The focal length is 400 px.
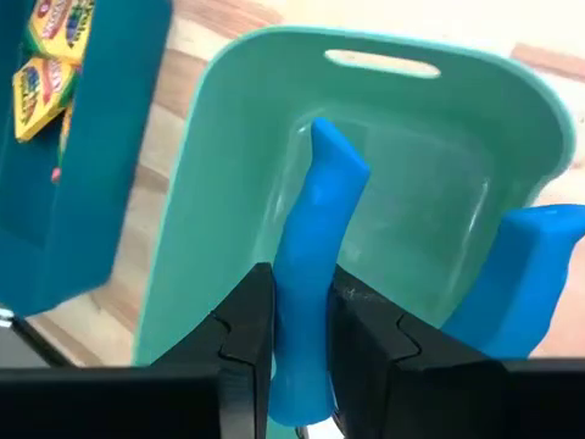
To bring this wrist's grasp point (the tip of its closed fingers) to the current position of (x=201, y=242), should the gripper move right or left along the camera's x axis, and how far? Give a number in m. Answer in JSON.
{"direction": "left", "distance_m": 0.051}

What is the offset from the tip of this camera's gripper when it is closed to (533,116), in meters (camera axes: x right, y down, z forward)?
(0.078, -0.052, 0.029)

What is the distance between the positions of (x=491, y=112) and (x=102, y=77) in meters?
0.217

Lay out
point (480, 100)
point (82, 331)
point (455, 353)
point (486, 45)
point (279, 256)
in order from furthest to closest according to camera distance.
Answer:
point (82, 331)
point (486, 45)
point (480, 100)
point (279, 256)
point (455, 353)

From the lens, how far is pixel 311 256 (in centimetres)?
8.8

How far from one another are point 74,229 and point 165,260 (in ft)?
0.349

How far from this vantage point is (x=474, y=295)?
0.336ft

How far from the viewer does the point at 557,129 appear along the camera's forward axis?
127 millimetres

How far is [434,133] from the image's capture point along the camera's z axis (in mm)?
210

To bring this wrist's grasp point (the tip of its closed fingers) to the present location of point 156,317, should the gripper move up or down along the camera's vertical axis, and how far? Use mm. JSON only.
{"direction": "down", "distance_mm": 32}

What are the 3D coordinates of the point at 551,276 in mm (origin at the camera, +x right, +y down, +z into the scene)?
(57, 12, 92)

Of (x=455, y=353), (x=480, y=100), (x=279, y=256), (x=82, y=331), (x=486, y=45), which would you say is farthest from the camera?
(x=82, y=331)

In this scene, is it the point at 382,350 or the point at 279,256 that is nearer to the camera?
the point at 382,350

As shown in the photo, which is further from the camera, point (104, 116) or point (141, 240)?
point (141, 240)

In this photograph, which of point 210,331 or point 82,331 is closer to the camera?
point 210,331

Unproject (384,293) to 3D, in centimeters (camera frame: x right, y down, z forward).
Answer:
(5.0, 4.0, 22.3)

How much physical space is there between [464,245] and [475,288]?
0.112m

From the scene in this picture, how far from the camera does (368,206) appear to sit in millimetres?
225

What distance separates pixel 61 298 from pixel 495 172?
28.1cm

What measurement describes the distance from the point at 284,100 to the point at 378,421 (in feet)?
0.577

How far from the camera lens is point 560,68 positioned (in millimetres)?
190

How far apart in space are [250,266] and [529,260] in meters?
0.179

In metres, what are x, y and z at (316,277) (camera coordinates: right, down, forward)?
(0.005, 0.013, 0.088)

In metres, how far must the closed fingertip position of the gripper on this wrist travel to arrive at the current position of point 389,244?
0.122

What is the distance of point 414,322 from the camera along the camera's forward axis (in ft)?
0.243

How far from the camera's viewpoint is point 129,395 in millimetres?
33

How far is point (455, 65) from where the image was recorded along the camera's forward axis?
5.60 inches
